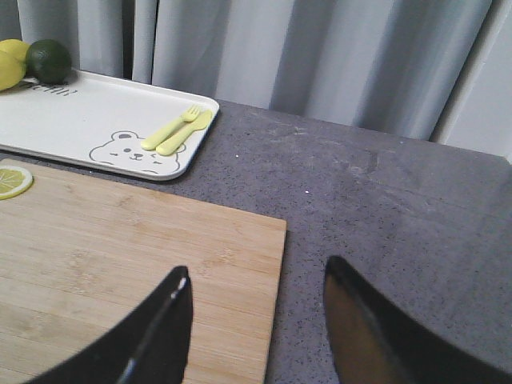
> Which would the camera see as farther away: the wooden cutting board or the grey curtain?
the grey curtain
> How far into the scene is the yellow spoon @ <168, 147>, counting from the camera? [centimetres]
approx. 54.1 cm
